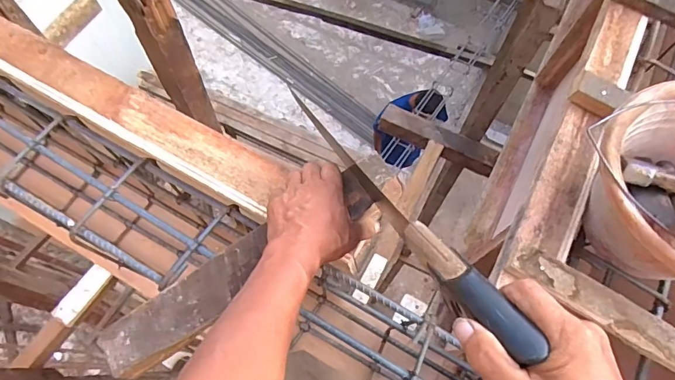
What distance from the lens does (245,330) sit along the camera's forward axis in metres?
0.307

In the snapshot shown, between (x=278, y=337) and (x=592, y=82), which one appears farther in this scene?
(x=592, y=82)

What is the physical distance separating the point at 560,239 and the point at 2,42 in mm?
841

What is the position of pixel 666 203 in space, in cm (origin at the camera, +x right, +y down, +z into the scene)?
(37.0, 1.5, 48.5)

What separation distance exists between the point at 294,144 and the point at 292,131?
9.1 cm

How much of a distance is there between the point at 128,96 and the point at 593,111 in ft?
2.170

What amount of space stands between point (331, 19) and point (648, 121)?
2.446 metres

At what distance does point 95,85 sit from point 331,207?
1.381ft

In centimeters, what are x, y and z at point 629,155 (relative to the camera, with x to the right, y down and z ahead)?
(39.8, -4.7, 58.7)

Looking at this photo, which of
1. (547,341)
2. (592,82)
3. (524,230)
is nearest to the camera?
(547,341)

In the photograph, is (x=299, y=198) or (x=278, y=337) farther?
(x=299, y=198)

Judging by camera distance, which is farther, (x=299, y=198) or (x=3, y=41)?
(x=3, y=41)

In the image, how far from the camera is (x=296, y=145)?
2.692 meters

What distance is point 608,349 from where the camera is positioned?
0.906ft

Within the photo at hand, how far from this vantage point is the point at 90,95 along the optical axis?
2.040 feet

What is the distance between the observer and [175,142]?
59.2cm

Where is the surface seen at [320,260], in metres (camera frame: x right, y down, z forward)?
(-0.017, 0.071, 0.432)

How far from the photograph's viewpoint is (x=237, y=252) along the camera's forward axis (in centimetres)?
50.0

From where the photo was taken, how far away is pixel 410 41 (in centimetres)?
252.2

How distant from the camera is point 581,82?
614 mm

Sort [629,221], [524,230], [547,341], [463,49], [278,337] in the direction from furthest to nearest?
1. [463,49]
2. [524,230]
3. [629,221]
4. [278,337]
5. [547,341]

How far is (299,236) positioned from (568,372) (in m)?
0.252

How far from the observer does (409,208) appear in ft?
3.356
